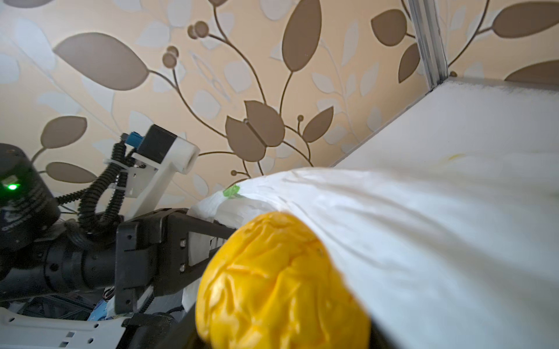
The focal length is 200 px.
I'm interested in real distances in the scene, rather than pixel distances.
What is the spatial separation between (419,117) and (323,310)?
51.4 cm

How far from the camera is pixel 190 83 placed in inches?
17.16

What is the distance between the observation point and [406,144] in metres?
0.418

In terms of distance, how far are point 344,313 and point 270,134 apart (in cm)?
48.4

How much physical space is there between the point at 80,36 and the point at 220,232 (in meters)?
0.467

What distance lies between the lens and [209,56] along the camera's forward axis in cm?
42.0

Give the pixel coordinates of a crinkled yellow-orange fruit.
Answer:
(281, 280)

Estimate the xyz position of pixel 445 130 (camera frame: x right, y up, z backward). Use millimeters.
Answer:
(313, 73, -384)

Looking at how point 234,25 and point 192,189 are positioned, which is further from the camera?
point 192,189

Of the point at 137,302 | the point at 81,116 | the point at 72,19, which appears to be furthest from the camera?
the point at 81,116

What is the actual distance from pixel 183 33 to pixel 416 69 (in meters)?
0.575

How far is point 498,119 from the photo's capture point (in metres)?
0.335

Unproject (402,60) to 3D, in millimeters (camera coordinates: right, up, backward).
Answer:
(304, 267, -509)

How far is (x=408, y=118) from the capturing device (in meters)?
0.466

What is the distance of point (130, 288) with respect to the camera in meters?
0.149

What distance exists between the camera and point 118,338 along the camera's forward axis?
0.276 metres

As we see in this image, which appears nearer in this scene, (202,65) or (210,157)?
(202,65)

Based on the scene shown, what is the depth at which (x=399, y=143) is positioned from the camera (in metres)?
0.432
